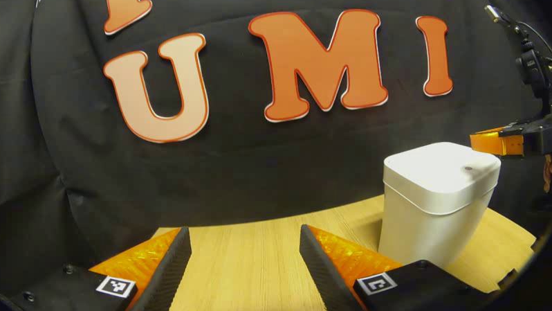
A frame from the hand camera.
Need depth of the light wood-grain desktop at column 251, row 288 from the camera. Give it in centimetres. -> 40.1 centimetres.
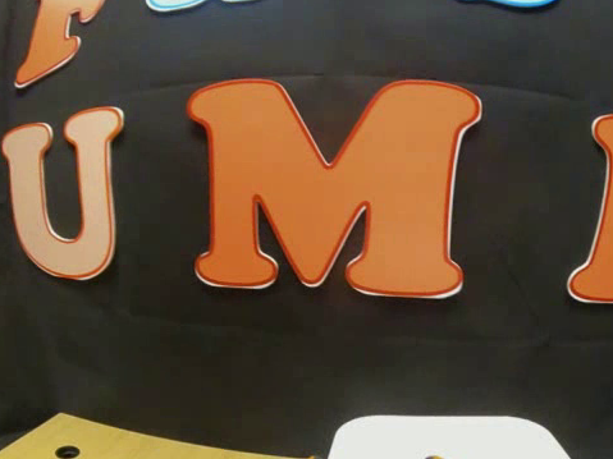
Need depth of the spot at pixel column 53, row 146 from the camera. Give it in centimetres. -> 58.1 centimetres.
